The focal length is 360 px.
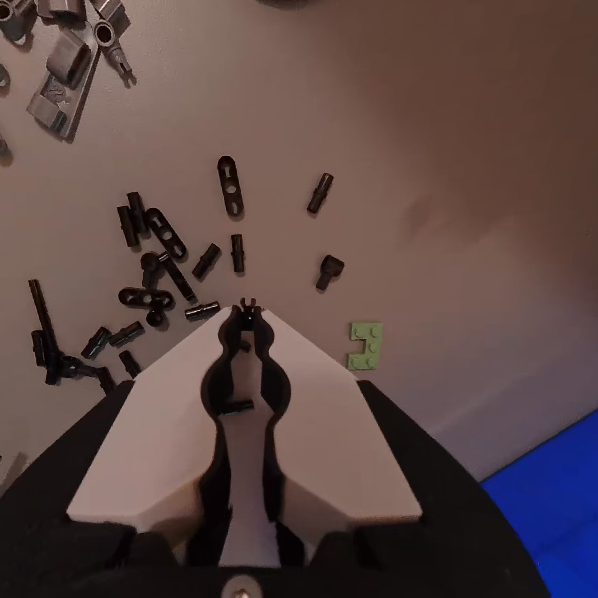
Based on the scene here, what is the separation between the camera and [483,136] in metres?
0.18

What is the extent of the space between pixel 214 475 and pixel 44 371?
13.5 centimetres

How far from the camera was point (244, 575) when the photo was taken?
4.7 centimetres

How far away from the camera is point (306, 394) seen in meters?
0.09

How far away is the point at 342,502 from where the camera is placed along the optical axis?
6.3 cm

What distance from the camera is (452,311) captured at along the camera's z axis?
0.20m

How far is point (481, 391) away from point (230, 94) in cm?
19.4

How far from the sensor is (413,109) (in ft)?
0.57

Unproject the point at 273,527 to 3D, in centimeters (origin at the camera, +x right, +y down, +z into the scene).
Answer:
(-1.5, 13.6, 20.0)

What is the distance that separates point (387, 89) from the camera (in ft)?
0.56

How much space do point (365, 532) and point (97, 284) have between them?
0.14 m

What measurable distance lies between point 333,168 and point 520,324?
5.07 inches

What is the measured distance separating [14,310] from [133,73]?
0.358 ft

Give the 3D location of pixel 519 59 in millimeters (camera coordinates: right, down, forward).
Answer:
(88, -96, 181)

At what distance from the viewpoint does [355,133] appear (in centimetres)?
16.9

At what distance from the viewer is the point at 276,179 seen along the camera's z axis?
0.16 m

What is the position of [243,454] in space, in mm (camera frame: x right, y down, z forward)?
(-31, 85, 186)
